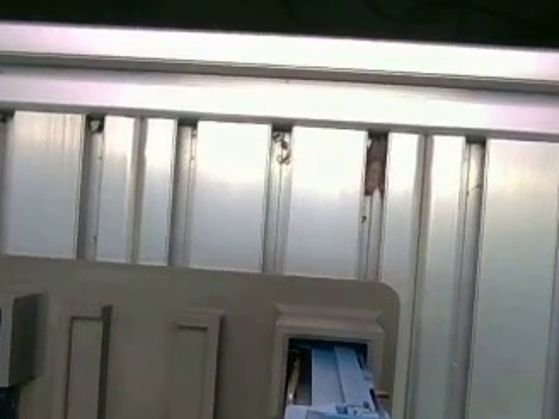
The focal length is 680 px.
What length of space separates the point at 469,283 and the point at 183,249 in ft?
0.40

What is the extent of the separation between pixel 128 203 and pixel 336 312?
0.10 meters

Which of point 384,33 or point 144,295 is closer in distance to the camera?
point 144,295

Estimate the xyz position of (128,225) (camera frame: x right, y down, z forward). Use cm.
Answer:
(-6.4, 0.7, 28.8)

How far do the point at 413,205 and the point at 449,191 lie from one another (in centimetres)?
1.6

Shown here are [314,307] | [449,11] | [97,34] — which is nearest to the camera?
[314,307]

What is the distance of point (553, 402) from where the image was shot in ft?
0.89

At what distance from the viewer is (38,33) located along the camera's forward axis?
0.29 meters

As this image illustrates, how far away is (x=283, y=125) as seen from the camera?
0.938ft

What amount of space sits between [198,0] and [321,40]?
919mm

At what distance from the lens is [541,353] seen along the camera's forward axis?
27.3 cm

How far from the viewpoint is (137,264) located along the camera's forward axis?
0.909 feet

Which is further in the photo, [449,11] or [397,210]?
[449,11]

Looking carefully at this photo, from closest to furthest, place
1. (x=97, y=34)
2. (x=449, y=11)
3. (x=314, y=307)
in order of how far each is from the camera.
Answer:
(x=314, y=307), (x=97, y=34), (x=449, y=11)

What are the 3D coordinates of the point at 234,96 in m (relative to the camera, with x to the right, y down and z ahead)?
(-0.019, -0.047, 0.287)

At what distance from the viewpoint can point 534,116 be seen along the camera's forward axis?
0.28 meters

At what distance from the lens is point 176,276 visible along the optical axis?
27.5 cm

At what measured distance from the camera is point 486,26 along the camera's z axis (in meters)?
1.11

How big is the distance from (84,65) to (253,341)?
0.14 meters

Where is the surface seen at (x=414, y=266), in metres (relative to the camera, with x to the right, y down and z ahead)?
(0.056, 0.024, 0.279)

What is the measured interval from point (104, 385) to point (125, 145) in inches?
3.96

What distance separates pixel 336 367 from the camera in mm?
203

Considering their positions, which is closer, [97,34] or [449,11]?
[97,34]
